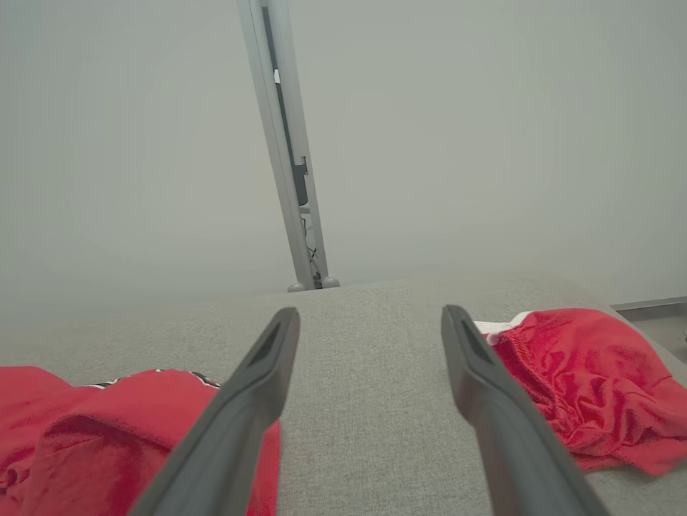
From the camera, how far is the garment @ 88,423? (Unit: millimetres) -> Depth: 176 millimetres.
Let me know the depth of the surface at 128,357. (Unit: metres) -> Estimated at 0.379 metres.
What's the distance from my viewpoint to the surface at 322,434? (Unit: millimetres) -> It's roughly 255 millimetres from the lens.
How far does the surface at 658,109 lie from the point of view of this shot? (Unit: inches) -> Roughly 25.5 inches from the viewpoint.
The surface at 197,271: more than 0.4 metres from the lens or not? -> yes
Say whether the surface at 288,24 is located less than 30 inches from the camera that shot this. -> yes
